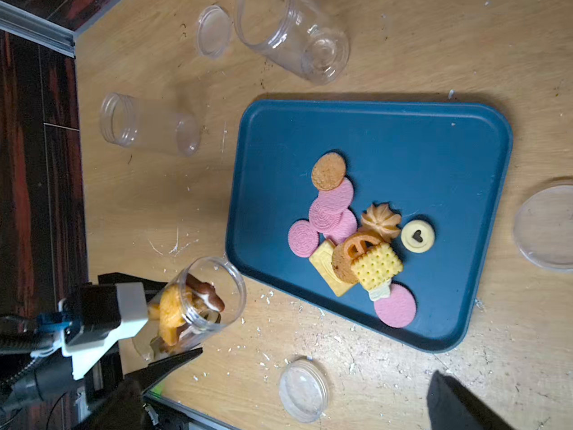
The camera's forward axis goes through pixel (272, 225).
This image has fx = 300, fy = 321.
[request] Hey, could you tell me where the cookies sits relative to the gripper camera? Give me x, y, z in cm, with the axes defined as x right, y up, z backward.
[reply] (7.6, -1.7, -31.6)
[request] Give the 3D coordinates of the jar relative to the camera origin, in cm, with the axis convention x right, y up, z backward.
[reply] (-7.7, -6.9, -26.1)
